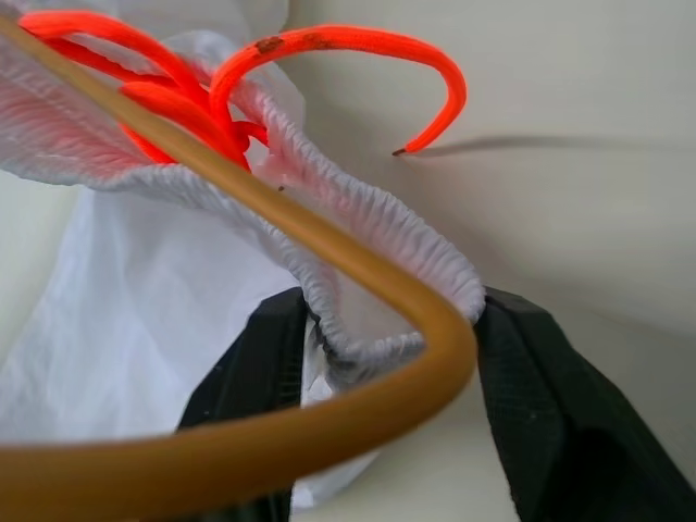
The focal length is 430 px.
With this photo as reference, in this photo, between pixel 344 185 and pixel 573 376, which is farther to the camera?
pixel 344 185

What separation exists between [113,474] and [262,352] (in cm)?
2.6

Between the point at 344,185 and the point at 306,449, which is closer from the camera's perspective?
the point at 306,449

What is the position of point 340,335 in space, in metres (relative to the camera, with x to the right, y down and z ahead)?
(-0.001, 0.013, 0.077)

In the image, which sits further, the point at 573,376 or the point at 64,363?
the point at 64,363

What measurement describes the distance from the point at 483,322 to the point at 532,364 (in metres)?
0.01

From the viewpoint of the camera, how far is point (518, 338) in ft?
0.23

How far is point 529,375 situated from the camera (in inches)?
2.65

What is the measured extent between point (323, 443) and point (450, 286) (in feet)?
0.12

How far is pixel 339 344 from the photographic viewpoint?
0.08 metres

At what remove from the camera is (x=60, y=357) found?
0.21 m

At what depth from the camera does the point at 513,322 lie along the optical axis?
0.07 m

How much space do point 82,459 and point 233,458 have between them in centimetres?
2.0

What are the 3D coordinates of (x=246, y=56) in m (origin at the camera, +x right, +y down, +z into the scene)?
(-0.021, -0.044, 0.092)

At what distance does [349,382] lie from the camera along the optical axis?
0.08m

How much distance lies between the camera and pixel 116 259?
0.19 metres

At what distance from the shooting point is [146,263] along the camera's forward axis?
0.18 m
